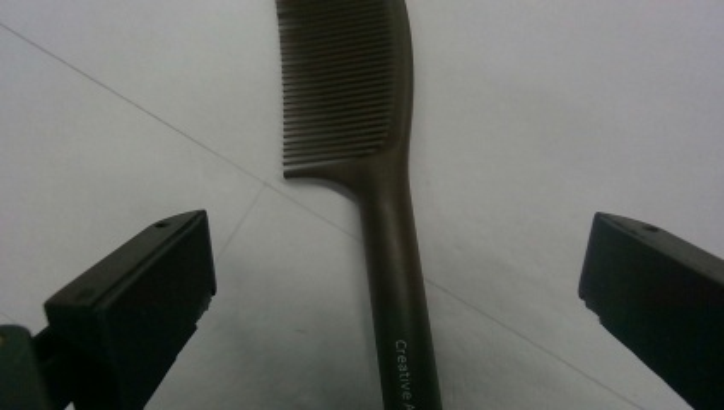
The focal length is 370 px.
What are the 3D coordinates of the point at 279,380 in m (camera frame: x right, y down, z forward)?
(-0.030, 0.064, 0.135)

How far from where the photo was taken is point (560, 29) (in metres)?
0.150

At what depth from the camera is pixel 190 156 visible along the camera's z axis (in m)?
0.146

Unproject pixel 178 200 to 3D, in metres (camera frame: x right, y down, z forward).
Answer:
(-0.071, -0.001, 0.144)

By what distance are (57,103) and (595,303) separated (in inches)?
7.91

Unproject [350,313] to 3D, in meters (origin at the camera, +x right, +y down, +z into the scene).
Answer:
(-0.004, 0.040, 0.137)

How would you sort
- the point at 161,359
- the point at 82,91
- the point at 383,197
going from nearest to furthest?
the point at 161,359 < the point at 383,197 < the point at 82,91

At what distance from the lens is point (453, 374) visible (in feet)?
0.437

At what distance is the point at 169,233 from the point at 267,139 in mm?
75

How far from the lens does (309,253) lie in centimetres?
14.0

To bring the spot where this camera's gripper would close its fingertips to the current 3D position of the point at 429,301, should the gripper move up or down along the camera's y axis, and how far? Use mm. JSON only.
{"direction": "down", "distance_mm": 29}

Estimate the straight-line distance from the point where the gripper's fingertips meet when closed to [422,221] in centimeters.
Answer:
3.2

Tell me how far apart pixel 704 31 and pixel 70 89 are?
257 mm

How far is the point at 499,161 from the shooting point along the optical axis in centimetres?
14.3

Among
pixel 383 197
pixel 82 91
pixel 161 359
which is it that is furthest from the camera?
pixel 82 91

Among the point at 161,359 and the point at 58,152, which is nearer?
the point at 161,359

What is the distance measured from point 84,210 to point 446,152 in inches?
5.63

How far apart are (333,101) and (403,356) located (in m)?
0.093

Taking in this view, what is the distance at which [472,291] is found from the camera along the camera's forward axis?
0.449 ft

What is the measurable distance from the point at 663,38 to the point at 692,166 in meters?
0.053

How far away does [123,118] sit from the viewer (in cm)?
14.9

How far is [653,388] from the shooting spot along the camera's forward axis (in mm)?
130

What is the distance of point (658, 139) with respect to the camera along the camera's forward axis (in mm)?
143

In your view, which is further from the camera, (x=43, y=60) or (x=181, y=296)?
(x=43, y=60)

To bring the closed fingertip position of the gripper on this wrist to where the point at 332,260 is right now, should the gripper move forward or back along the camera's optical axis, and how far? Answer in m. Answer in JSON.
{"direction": "forward", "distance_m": 0.027}

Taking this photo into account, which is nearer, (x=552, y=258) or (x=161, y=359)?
(x=161, y=359)

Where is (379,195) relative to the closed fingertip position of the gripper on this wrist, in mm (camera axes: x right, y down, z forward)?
(-2, -10, 16)
